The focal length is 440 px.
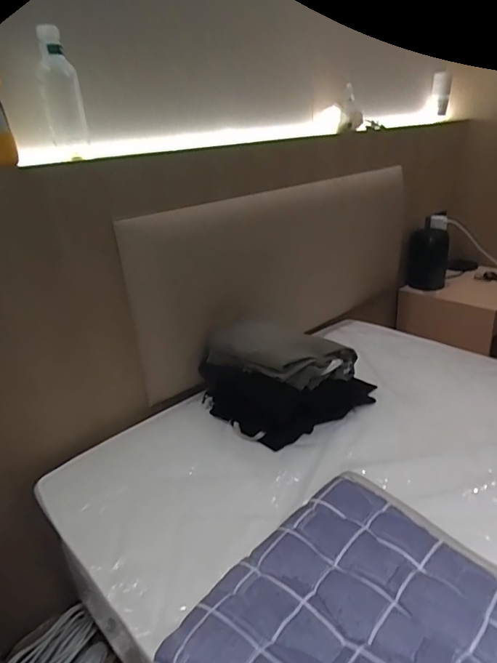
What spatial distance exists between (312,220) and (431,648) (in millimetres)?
1243

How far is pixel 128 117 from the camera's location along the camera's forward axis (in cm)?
108.2

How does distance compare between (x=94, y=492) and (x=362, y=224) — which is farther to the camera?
(x=362, y=224)

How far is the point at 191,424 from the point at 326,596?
23.21 inches

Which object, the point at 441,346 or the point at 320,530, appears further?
the point at 441,346

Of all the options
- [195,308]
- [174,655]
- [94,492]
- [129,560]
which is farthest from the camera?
[195,308]

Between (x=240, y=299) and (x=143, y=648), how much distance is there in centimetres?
96.7

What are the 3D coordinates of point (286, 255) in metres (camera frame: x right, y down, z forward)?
(0.129, -0.257, 1.502)

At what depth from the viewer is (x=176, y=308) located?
4.043ft

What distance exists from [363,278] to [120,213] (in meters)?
0.945

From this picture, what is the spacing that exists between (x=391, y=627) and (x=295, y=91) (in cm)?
140.6

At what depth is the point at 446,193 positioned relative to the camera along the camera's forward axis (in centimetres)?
188.6

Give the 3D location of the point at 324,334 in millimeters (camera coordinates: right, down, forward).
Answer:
(268, 12, 1567)

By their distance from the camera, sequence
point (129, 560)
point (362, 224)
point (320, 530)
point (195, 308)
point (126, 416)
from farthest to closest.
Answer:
point (362, 224) > point (195, 308) > point (126, 416) > point (129, 560) > point (320, 530)

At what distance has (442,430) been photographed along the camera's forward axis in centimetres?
99.9

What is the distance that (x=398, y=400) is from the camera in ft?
3.672

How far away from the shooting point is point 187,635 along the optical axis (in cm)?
57.3

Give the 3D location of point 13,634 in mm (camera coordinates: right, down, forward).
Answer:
(-548, 706, 1033)

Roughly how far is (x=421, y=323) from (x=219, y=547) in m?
1.295

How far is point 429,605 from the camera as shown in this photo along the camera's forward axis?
1.864 feet

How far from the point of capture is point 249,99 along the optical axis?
1334 mm

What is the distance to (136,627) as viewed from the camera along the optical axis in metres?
0.663

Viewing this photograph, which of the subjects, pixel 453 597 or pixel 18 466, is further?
pixel 18 466
